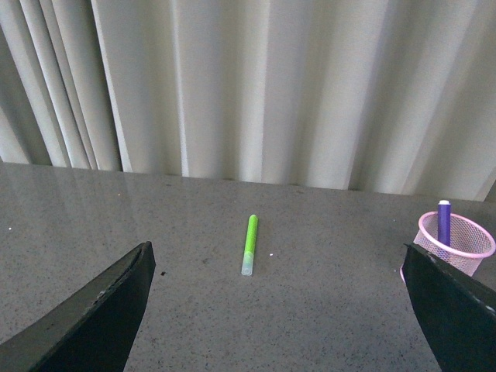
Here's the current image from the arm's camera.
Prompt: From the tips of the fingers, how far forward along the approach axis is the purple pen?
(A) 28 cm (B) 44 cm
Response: (A) 28 cm

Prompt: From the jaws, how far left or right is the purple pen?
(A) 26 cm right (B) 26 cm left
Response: (A) 26 cm right

